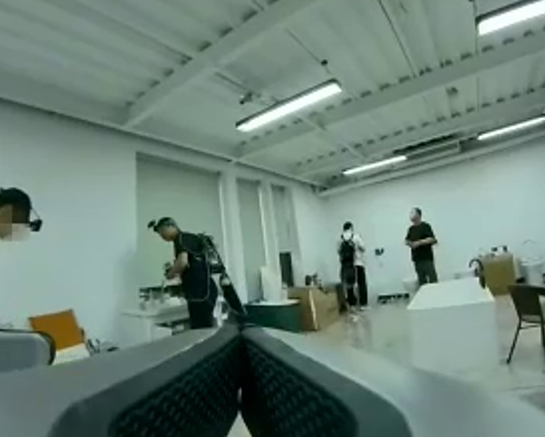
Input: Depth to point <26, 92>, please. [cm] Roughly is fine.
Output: about 208 centimeters
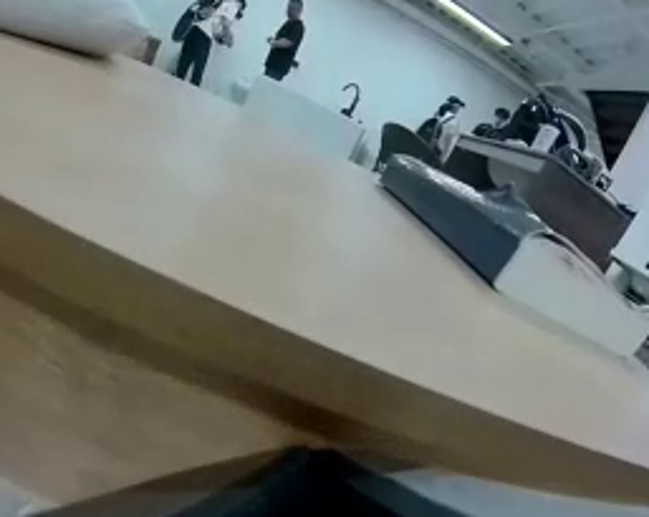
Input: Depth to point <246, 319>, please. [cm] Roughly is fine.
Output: about 7 centimeters
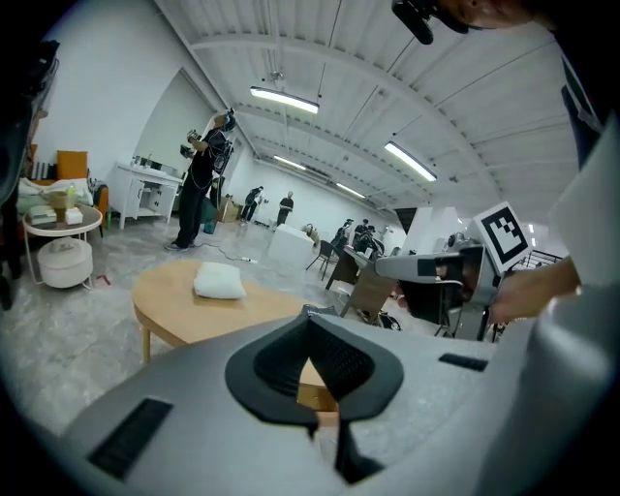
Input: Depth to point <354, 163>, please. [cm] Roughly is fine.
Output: about 370 centimeters
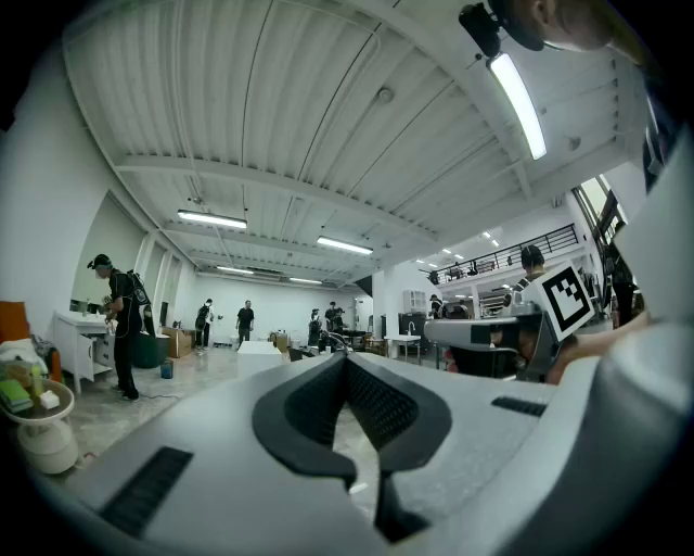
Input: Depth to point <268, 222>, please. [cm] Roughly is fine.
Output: about 284 centimeters
